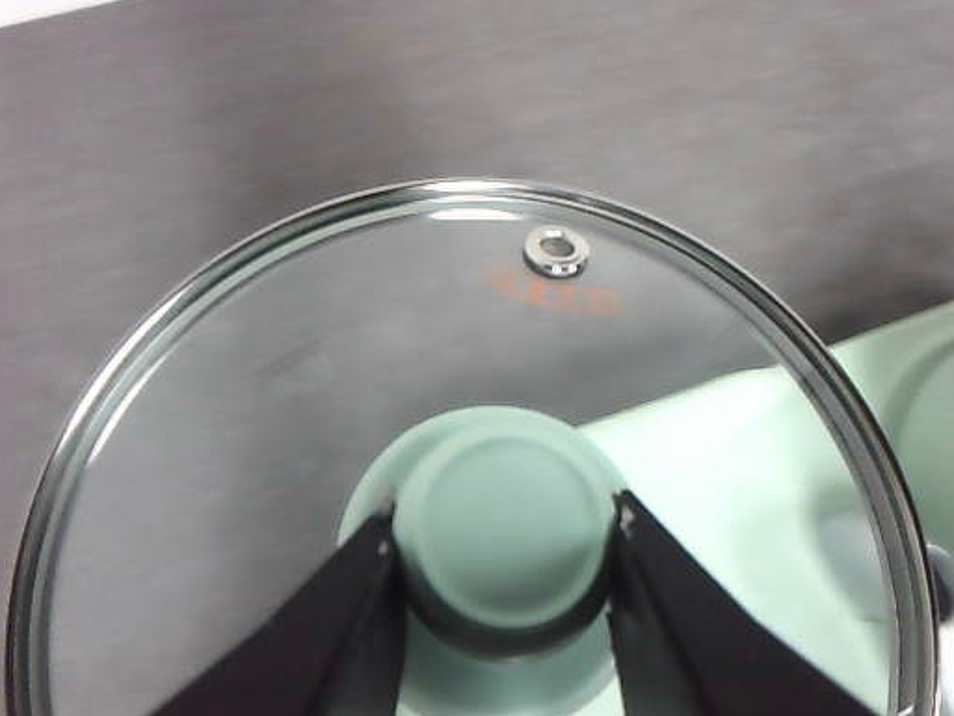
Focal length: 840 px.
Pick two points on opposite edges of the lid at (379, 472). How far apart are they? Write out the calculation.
Actual span ≈ 15.7 cm
Edge pixels: (45, 472), (895, 472)
Apparent span = 895 - 45 = 850 px
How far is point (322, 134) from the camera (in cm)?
44.0
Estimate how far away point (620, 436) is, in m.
0.305
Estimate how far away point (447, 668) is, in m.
0.114
